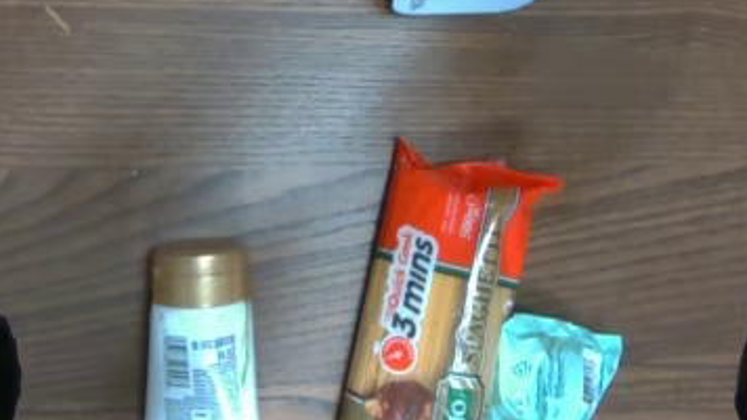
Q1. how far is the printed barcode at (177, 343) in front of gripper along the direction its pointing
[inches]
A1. ~6.9 inches.

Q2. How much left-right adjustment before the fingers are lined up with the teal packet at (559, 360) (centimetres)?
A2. 10.6 centimetres to the right.

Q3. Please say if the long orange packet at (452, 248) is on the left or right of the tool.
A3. Right.

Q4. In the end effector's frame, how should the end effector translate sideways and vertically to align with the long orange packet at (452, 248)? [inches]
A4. 1.8 inches to the right, 5.9 inches down.

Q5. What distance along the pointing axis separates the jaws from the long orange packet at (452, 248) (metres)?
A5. ~0.222 metres.

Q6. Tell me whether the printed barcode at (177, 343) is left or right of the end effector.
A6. Left.

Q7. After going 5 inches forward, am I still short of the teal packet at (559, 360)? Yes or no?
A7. Yes.

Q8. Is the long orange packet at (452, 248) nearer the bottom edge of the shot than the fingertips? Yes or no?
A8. No.

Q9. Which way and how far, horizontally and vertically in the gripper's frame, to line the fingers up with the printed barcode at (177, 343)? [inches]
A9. 3.6 inches to the left, 6.8 inches down.

